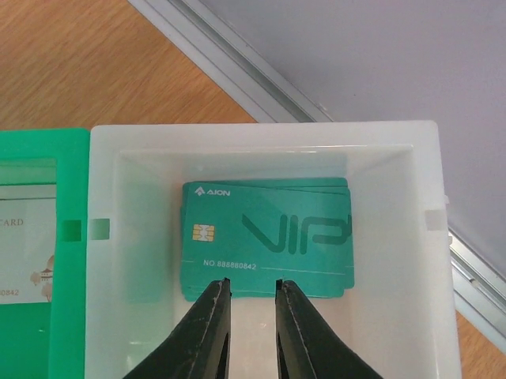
Operator: Using the green compartment tray at pixel (35, 157) as the origin, is the white bin at pixel (396, 319) up or down along the image's vertical axis?
Robot: down
Operator: To get the green compartment tray at pixel (35, 157) over to the teal VIP card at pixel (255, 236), would it have to move closer to the camera or farther from the camera?
Robot: farther
Operator: in this photo, which way does the green compartment tray at pixel (35, 157) have to slide to end up at the teal VIP card: right or left?
Robot: right
Operator: Is the teal VIP card narrow enough to fit between the fingers when they open to 2cm? Answer yes or no.
Robot: No.
Operator: What should the robot do to move the teal VIP card at pixel (255, 236) to where the white bin at pixel (396, 319) is? Give the distances along the camera's left/right, up/down and forward/back. I need it in centimetres. Count right and down and forward as positive.
Robot: [+5.4, +2.6, -4.2]
